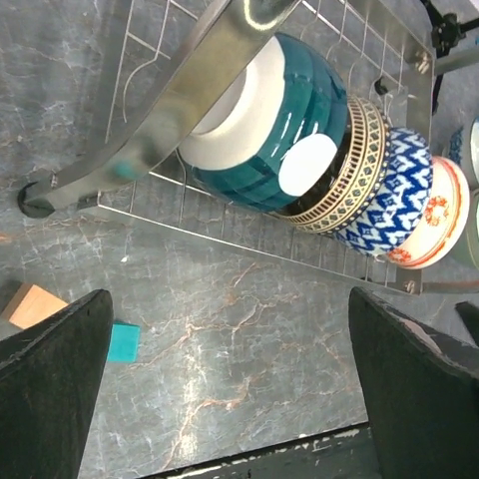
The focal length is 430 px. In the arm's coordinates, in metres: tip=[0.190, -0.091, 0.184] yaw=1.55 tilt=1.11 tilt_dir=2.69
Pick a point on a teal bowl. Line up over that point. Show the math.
Teal bowl: pixel (257, 150)
Where the gripper would land: (56, 284)
Error right in the picture ≈ 0.067 m
Error up in the picture ≈ 0.075 m
Picture right, in the arm's axes = (cos(yaw), sin(yaw)) = (cos(1.55), sin(1.55)) = (0.021, 1.000)
Picture up, in the arm's axes = (-sin(yaw), cos(yaw)) = (-1.000, 0.021)
Move = error right × picture right + error up × picture up = 0.067 × (0.021, 1.000) + 0.075 × (-1.000, 0.021) = (-0.074, 0.069) m
New position = tip + move = (0.190, -0.091) + (-0.074, 0.069) = (0.116, -0.022) m
Length of the move = √((-0.074)² + 0.069²) = 0.101 m
Lined up before moving (within 0.02 m)? 0.101 ≥ 0.02, so no
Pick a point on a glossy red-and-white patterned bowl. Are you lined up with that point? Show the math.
Glossy red-and-white patterned bowl: pixel (437, 234)
Where the gripper would land: (56, 284)
Error right in the picture ≈ 0.284 m
Error up in the picture ≈ 0.039 m
Picture right, in the arm's axes = (cos(yaw), sin(yaw)) = (cos(1.55), sin(1.55)) = (0.021, 1.000)
Picture up, in the arm's axes = (-sin(yaw), cos(yaw)) = (-1.000, 0.021)
Move = error right × picture right + error up × picture up = 0.284 × (0.021, 1.000) + 0.039 × (-1.000, 0.021) = (-0.033, 0.285) m
New position = tip + move = (0.190, -0.091) + (-0.033, 0.285) = (0.157, 0.194) m
Length of the move = √((-0.033)² + 0.285²) = 0.287 m
Lined up (within 0.02 m)? 0.287 ≥ 0.02, so no
